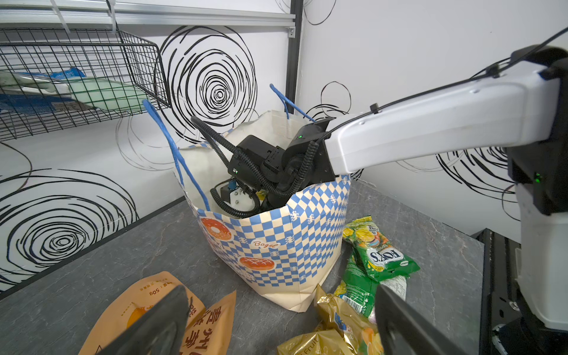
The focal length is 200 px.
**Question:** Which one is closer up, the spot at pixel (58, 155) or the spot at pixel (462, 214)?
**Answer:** The spot at pixel (58, 155).

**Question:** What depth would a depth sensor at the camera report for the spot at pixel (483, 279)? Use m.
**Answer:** 0.447 m.

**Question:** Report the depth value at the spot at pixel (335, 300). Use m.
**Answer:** 0.341 m.

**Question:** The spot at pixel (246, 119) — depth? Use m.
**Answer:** 0.712 m.

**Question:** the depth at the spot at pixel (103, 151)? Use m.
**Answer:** 0.445 m.

